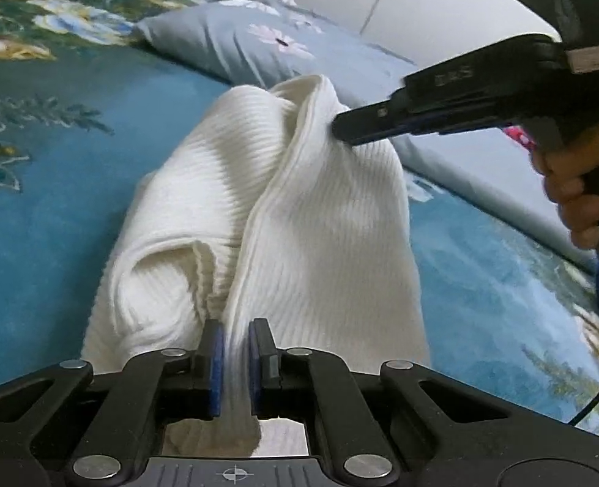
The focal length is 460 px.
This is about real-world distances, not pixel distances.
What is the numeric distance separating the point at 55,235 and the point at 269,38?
1.937 feet

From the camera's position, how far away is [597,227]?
224mm

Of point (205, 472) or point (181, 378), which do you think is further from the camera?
point (181, 378)

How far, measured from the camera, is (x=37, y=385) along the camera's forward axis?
0.258 ft

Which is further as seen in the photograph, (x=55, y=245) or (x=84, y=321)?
(x=55, y=245)

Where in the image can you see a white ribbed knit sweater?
(270, 225)

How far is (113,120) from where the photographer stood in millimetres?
358

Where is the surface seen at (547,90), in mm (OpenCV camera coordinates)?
(127, -74, 196)

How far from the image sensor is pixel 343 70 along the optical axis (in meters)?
0.738

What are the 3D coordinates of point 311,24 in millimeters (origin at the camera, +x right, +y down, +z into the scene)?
(53, -663, 1283)

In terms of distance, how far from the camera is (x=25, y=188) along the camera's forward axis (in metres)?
0.235

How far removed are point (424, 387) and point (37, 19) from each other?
644mm

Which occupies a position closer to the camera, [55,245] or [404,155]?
[55,245]

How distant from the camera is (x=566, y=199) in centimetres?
23.2

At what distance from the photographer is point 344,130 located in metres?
0.239

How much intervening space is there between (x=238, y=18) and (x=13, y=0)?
36.8cm

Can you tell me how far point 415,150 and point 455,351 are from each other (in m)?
0.364

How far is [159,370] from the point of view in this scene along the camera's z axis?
0.090m
